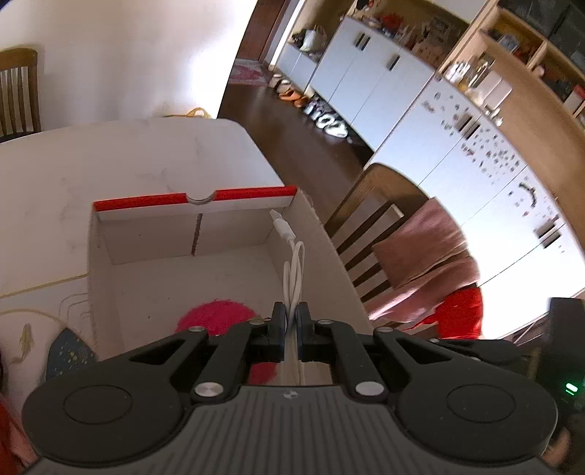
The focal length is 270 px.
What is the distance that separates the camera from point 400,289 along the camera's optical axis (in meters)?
0.582

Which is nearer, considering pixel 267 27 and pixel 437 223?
pixel 437 223

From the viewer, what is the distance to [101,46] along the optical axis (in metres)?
0.607

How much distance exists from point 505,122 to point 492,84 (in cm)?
27.1

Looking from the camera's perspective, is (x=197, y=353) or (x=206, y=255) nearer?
(x=197, y=353)

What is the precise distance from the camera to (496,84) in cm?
117.9

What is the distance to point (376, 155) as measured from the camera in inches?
74.06

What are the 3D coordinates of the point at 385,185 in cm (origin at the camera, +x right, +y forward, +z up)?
(22.4, 60.5, 13.9)

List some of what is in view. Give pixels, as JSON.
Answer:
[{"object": "looped white charging cable", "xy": [293, 263]}]

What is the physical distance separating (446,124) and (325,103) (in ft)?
3.781

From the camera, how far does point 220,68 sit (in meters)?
0.991

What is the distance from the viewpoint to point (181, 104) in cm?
105.5

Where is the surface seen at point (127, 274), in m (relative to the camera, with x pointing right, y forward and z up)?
(-0.176, 0.260, -0.033)

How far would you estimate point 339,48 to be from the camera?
70.56 inches

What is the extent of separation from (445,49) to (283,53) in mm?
1648

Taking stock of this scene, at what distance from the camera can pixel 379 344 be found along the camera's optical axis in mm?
87

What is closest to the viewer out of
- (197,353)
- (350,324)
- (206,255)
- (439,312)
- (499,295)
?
(197,353)

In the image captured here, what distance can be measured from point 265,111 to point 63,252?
2046 millimetres
